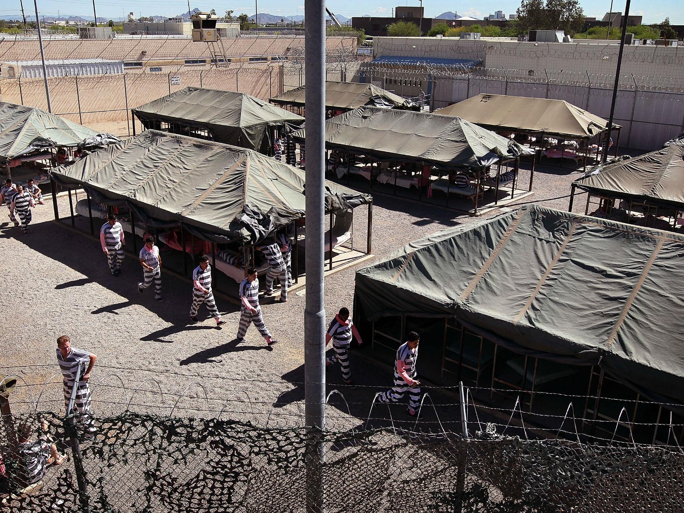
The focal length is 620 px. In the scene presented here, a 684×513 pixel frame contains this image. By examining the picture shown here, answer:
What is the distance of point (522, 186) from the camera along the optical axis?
23.3 m

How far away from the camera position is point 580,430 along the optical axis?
9.01 metres

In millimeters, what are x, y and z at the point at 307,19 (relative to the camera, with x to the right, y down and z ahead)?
(-286, -1968, 5168)

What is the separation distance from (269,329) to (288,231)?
9.81 feet

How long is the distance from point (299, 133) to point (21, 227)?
9.99 meters

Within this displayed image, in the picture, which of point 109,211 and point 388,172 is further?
point 388,172

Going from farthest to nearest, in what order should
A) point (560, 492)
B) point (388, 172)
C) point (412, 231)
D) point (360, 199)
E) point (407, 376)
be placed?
1. point (388, 172)
2. point (412, 231)
3. point (360, 199)
4. point (407, 376)
5. point (560, 492)

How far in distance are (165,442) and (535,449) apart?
197 inches

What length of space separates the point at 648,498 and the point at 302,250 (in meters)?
11.6

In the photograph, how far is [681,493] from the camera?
5200 millimetres

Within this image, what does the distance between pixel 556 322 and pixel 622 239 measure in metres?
2.12

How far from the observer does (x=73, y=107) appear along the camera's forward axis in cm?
3420

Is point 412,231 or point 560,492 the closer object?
point 560,492

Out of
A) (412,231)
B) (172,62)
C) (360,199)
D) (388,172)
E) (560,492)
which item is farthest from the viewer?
(172,62)

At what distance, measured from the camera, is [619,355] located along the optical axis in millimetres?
8294

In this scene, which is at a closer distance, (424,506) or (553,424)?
(424,506)

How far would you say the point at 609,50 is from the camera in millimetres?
37420

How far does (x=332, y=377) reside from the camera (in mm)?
10335

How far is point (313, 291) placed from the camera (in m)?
5.82

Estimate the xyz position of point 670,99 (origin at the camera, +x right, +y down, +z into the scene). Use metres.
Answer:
(15.03, -7.19, 28.84)

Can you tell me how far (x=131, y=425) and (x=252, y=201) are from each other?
8.34 metres

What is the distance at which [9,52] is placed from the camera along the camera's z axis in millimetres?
37854

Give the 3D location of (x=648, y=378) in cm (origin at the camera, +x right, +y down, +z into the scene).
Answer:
(394, 156, 807)
